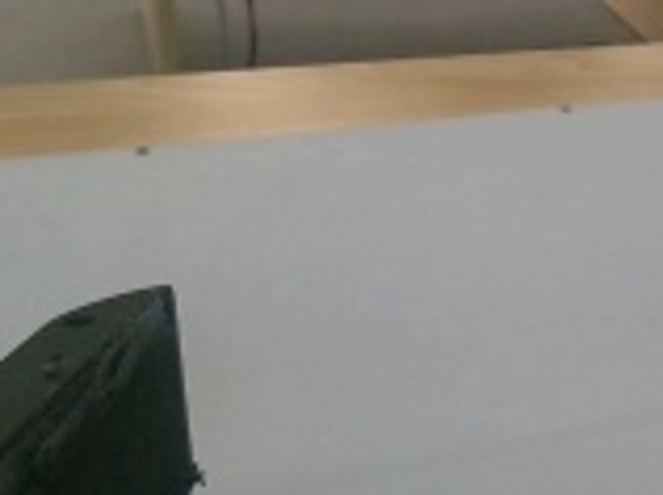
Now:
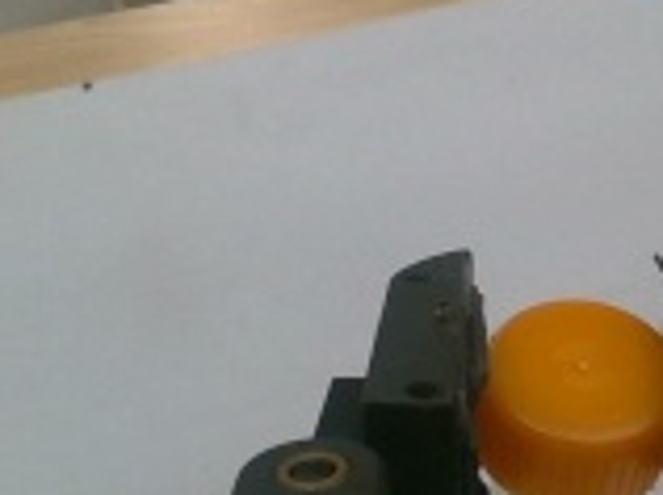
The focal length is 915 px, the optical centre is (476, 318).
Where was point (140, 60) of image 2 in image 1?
[191, 127]
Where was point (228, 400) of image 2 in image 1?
[251, 486]
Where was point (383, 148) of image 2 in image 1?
[418, 250]
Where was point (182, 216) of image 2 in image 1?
[222, 294]
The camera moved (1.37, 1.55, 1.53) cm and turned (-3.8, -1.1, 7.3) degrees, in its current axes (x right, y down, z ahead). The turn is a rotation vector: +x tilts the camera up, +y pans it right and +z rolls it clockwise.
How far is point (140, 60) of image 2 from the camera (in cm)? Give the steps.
Match in image 1: (191, 127)
Lens distortion: small
Corrected for the turn = (191, 127) rotated by (3.8, 1.1, -7.3) degrees = (180, 102)
Shift in y = 102 - 60 = 42 px
Pixels from centre = 102 - 318 = -216 px
Depth = (focal length · move down - pixels from centre · move ahead) / shift = (915 · 1.55 - (-216) · 1.53) / 42 = (1418.25 - (-330.48)) / 42 = 1748.73 / 42 = 41.6 cm
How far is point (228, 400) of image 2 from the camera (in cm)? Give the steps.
Match in image 1: (251, 486)
Lens distortion: small
Corrected for the turn = (251, 486) rotated by (3.8, 1.1, -7.3) degrees = (291, 449)
Shift in x = 291 - 228 = 63 px
Pixels from centre = 291 - 476 = -185 px
Depth = (focal length · move right - pixels from centre · move ahead) / shift = (915 · 1.37 - (-185) · 1.53) / 63 = (1253.55 - (-283.05)) / 63 = 1536.6 / 63 = 24.4 cm
